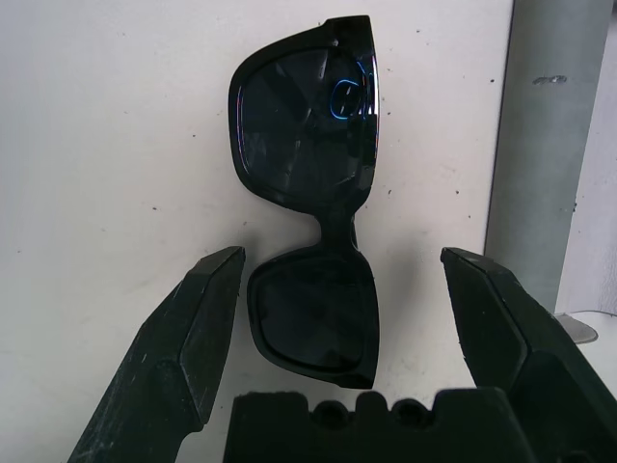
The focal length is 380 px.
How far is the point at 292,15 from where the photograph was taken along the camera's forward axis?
0.427ft

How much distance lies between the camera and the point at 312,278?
0.472ft

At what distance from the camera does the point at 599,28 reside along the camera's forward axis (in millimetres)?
128

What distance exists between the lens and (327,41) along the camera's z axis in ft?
0.397

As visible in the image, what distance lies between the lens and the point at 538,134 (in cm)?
14.3

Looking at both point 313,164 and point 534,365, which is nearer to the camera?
point 534,365

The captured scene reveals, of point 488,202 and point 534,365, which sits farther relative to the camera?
point 488,202

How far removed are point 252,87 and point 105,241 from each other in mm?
77

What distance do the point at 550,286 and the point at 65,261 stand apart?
0.617 ft

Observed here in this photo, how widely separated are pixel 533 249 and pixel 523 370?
9.0 centimetres

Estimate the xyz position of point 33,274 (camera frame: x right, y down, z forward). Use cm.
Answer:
(-9.9, 1.7, 13.4)

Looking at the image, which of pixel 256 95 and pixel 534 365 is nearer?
pixel 534 365

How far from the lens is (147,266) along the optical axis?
0.143 meters

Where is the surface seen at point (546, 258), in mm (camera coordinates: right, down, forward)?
(95, 12, 150)

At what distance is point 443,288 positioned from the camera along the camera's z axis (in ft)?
0.580

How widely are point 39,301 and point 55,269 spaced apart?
0.014m

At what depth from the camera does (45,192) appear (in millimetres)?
128
